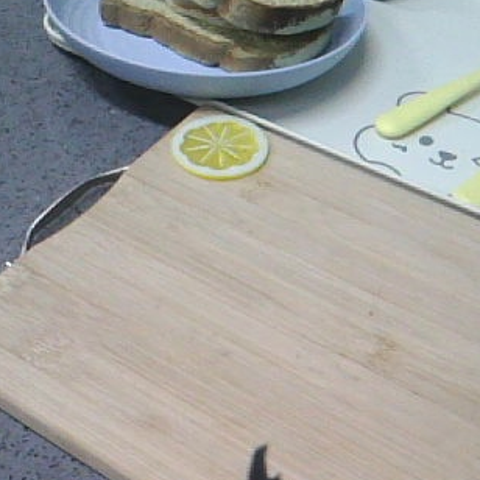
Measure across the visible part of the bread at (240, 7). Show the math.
Physical size ≈ 10.6 cm
Opposite edges: (180, 7), (340, 7)
Size in pixels = 340 - 180 = 160 px
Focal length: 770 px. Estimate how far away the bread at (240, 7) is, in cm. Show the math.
Distance from the camera = focal length · physical size / size in pixels = 770 · 10.6 / 160 = 51.0 cm
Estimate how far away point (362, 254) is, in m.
0.41
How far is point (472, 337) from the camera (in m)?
0.38
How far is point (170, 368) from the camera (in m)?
0.36
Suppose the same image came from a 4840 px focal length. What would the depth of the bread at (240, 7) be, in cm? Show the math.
Distance from the camera = focal length · physical size / size in pixels = 4840 · 10.6 / 160 = 320.6 cm
